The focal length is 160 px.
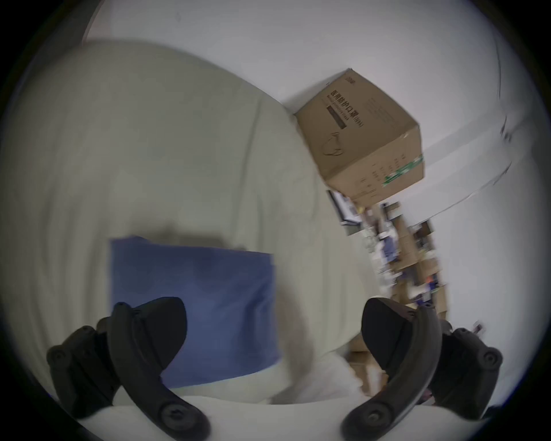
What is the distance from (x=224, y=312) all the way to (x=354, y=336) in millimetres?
450

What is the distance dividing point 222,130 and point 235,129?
52 mm

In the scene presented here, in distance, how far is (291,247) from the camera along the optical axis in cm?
35.9

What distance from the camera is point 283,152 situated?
0.532m

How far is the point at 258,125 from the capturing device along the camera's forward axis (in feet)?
1.640

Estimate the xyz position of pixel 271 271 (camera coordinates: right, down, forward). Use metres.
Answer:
(-0.007, 0.087, 0.272)

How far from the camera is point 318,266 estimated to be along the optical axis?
398 millimetres

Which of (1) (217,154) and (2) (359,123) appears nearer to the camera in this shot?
(1) (217,154)

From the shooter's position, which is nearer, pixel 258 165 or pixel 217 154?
pixel 217 154

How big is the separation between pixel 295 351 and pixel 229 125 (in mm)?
559

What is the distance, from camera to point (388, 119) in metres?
0.478

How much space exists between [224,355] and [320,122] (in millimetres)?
981

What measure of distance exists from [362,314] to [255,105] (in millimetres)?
909

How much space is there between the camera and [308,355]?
0.854 ft

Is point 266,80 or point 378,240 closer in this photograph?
point 378,240

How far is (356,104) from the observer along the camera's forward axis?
1.964 feet

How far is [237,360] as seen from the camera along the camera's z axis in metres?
0.173

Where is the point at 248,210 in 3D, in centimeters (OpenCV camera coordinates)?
(-5.5, -2.0, 31.6)

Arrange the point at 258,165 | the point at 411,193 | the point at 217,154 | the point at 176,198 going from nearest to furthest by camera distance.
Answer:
the point at 176,198 → the point at 217,154 → the point at 258,165 → the point at 411,193

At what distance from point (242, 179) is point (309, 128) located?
0.685 metres

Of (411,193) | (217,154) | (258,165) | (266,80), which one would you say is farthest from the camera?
(411,193)

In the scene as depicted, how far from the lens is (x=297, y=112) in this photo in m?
0.916

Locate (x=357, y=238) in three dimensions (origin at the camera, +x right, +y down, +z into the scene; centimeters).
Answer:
(32.7, 7.0, 60.1)
